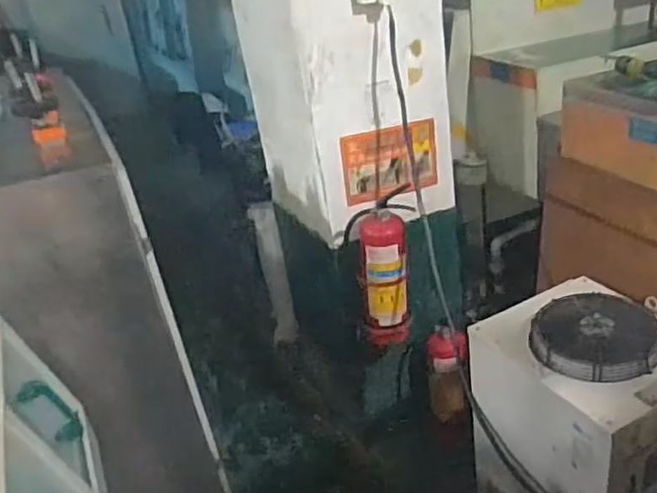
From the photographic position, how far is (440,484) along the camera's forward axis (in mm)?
1921

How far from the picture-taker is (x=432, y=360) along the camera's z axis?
190.1 centimetres

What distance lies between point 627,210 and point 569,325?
321 millimetres

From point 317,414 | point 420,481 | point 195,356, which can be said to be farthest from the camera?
point 195,356

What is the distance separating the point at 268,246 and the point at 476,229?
688 mm

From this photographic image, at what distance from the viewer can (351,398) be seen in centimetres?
207.7

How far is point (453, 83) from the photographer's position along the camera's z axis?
1963 millimetres

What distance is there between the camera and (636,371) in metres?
1.201

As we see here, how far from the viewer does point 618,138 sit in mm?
1408

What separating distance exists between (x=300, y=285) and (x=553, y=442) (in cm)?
114.4

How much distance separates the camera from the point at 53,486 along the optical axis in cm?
114.5

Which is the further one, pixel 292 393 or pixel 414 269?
pixel 292 393

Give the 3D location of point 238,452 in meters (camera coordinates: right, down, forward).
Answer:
(-0.294, 0.679, 2.176)

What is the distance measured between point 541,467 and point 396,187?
0.811 meters

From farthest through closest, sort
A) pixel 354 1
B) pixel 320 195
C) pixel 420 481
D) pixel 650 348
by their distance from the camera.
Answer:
1. pixel 420 481
2. pixel 320 195
3. pixel 354 1
4. pixel 650 348

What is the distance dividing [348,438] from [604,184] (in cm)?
113.3

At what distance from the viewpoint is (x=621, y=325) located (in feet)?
4.136

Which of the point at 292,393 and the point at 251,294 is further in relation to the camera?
the point at 251,294

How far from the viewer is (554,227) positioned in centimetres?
164.2

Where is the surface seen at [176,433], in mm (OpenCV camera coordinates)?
(-402, 502, 1794)

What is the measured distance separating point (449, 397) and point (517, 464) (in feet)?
1.765

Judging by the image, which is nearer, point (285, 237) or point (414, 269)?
point (414, 269)

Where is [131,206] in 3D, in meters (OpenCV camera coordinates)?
(-0.402, -0.077, 1.445)
